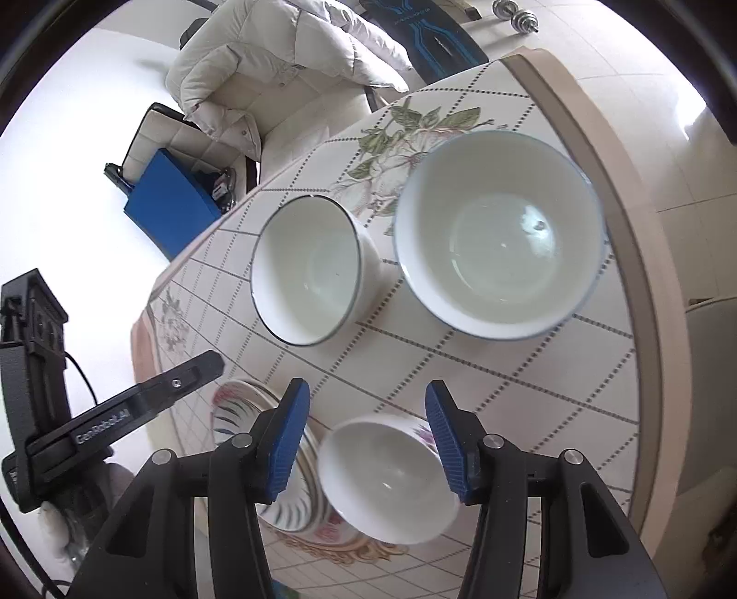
Question: Need to know the nearer one: the spot at [497, 260] or the spot at [363, 79]. Return JSON.
Answer: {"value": "spot at [497, 260]"}

Question: Let me know the depth of the small white bowl seen at [385, 477]. (in cm) Return JSON.
Answer: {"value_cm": 21.0}

Question: Which one's further back, the spot at [216, 349] or the spot at [383, 483]? Return JSON.
Answer: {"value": "spot at [216, 349]"}

